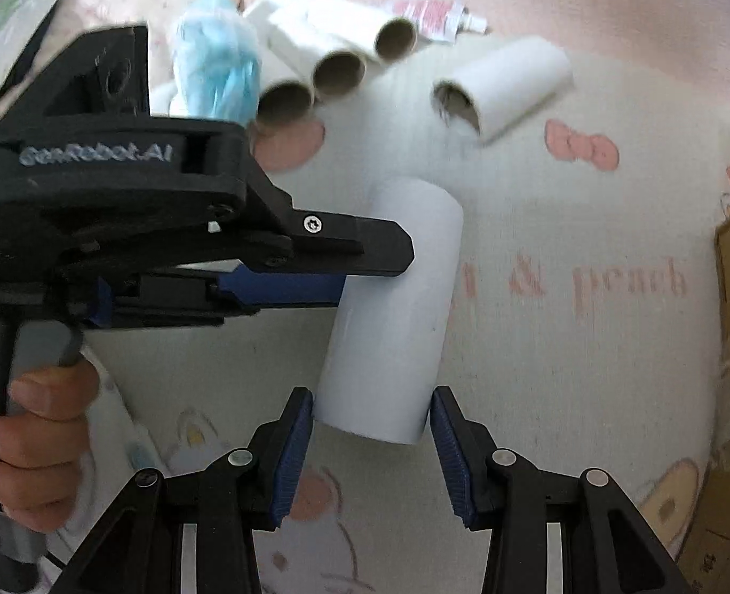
1. I want to know how far the crumpled blue bag seen at x=218, y=65 is from the camera. In centimeters, please. Leave out the unit.
14.7
2. Find the distance between the spot at x=308, y=330 and the camera. In centimeters, please. Leave out the unit.
16.0
3. Which is at a greater distance from the camera, the spot at x=330, y=564 or the spot at x=181, y=76?
spot at x=181, y=76
